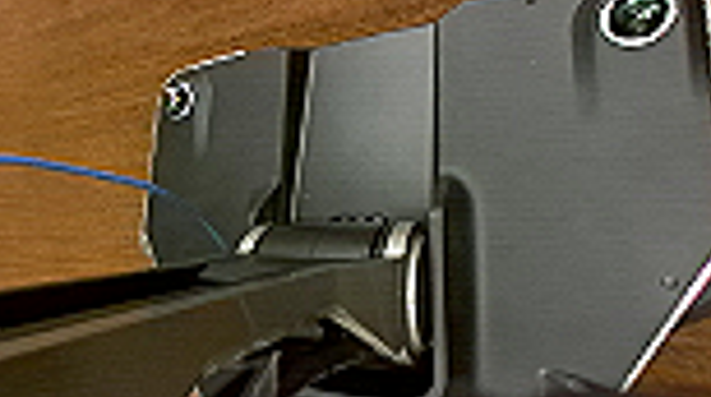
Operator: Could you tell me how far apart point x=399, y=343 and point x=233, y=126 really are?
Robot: 0.355 metres
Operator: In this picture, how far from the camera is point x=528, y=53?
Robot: 0.410 metres
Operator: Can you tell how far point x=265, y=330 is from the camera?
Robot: 0.205 metres
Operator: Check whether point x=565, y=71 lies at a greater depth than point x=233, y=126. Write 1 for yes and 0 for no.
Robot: 0
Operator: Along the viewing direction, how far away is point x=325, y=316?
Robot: 0.258 metres
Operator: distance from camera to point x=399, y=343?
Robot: 0.332 metres
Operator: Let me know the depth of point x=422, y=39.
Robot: 0.500 metres
